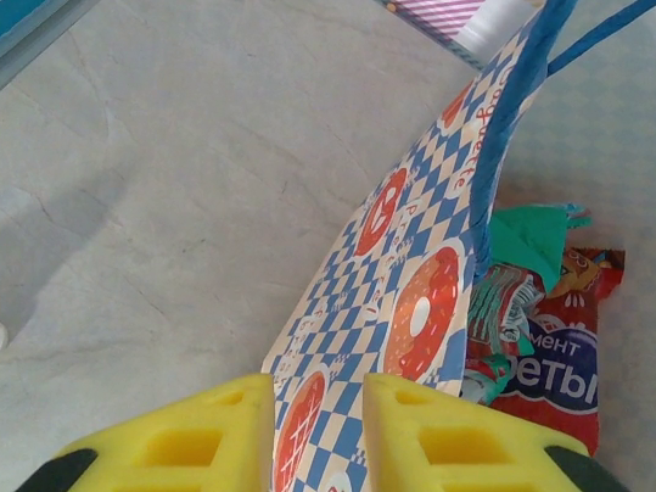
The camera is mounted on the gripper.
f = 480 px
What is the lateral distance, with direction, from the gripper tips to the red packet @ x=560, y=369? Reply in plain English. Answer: From here, 14.2 centimetres right.
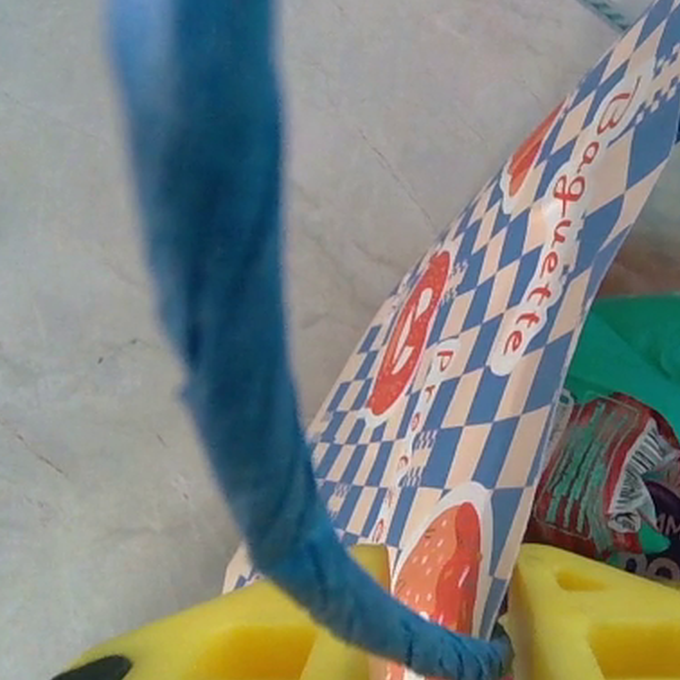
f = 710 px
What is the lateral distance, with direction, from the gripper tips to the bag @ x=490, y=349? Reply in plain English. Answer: From here, 0.7 centimetres right.
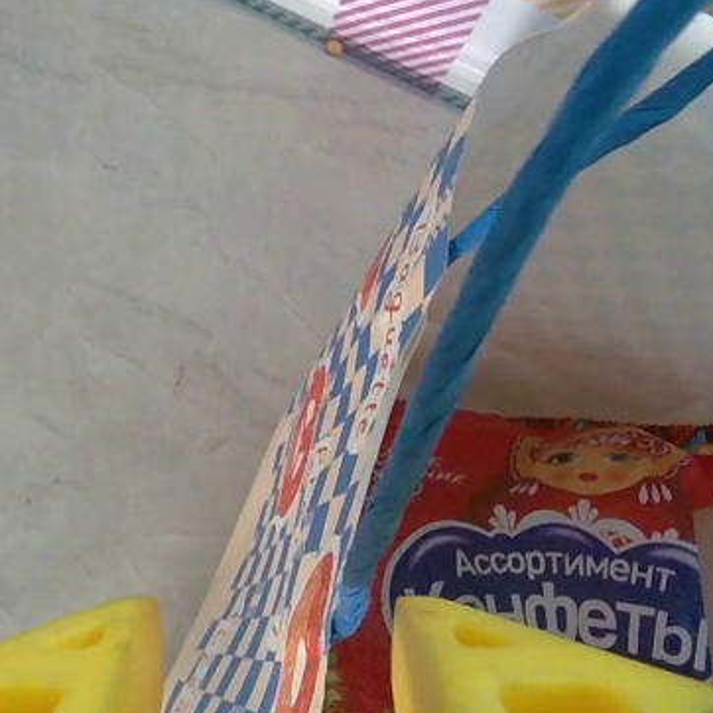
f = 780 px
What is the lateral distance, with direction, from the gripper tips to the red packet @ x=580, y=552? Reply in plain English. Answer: From here, 11.1 centimetres right.
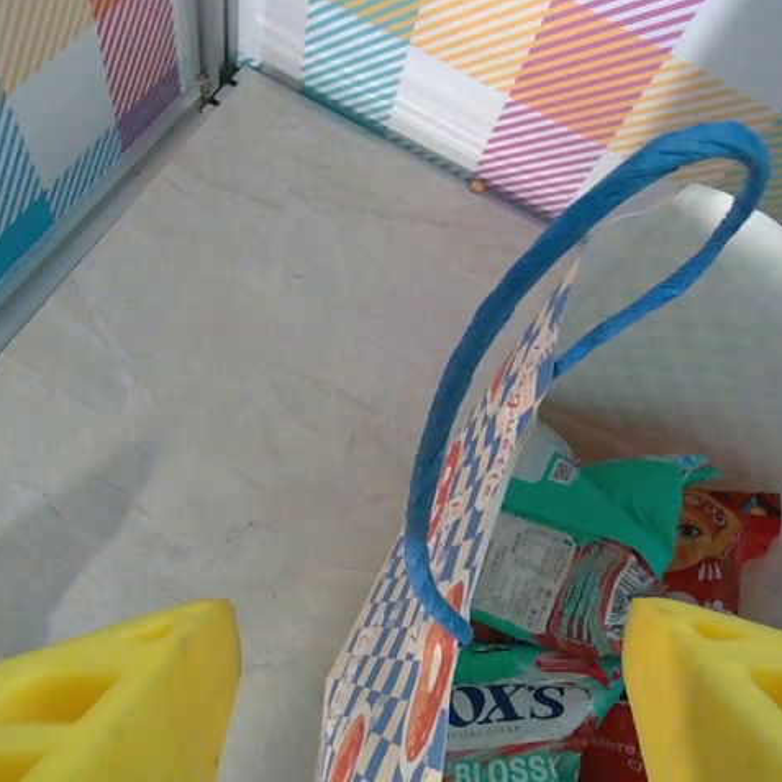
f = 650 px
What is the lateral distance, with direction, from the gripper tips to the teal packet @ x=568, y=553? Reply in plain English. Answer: From here, 6.5 centimetres right.
